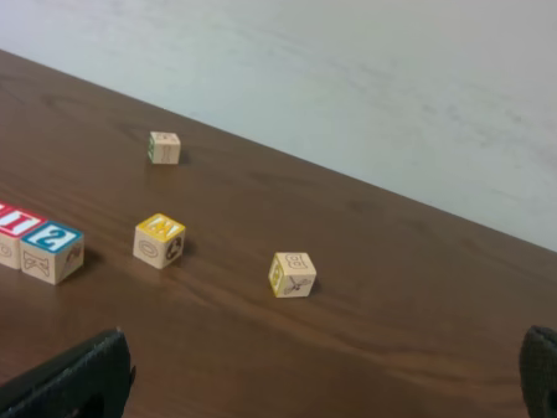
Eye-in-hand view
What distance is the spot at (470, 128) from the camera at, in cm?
55.5 cm

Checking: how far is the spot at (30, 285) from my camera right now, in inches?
12.1 in

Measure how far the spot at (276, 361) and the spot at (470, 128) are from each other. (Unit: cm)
44.2 cm

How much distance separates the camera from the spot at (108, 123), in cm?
55.9 cm

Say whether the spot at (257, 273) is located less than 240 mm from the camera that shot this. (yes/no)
No

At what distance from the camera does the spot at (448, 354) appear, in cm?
34.8 cm

